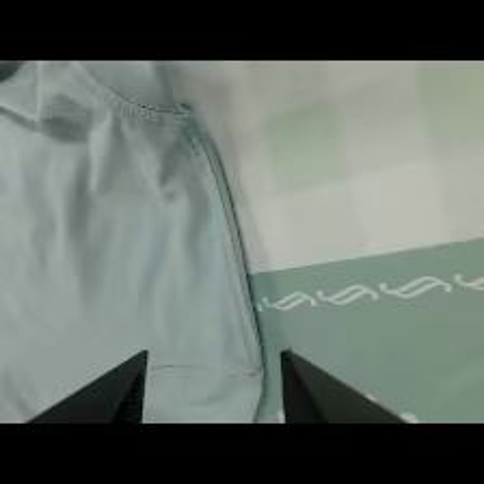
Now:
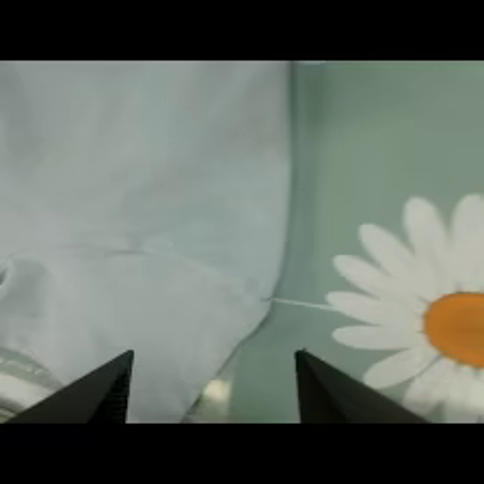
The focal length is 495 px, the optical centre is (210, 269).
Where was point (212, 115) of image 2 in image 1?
[181, 341]
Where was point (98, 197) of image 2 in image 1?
hidden
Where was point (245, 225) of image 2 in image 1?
[209, 408]
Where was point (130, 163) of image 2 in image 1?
hidden
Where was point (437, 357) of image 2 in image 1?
out of view
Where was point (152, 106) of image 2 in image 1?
[149, 337]
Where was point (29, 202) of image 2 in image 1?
hidden
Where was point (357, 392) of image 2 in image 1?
on the gripper
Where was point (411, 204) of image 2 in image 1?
hidden
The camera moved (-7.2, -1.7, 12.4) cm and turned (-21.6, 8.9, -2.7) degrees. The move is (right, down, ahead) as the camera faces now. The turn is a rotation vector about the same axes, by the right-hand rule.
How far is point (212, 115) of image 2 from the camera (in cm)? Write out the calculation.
Match in image 1: (181, 341)
Lens distortion: small
With the camera's turn undone = (181, 341) rotated by (21.6, -8.9, 2.7) degrees = (101, 148)
Parallax in x = 101 − 212 = -111 px
Pixels from centre = 101 − 210 = -109 px
Depth = (focal length × move right − pixels from centre × move ahead) / parallax = (495 × (-7.2) − (-109) × 12.4) / (-111) = (-3564 − (-1351.6)) / (-111) = -2212.4 / (-111) = 19.9 cm
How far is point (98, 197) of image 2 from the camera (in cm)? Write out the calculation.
Match in image 1: hidden, so can't triangulate
Estimated depth ≈ 25.9 cm
